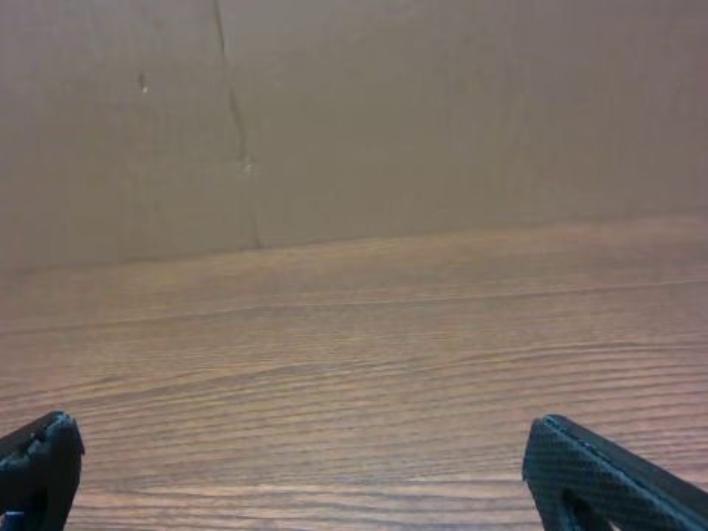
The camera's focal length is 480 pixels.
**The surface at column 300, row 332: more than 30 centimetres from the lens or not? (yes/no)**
yes

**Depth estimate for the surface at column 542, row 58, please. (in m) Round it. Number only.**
0.55

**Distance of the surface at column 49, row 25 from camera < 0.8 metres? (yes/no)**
yes

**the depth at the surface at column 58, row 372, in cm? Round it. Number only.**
42

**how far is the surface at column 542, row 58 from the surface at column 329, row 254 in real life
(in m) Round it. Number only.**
0.33

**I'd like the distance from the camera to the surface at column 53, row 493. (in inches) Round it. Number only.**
3

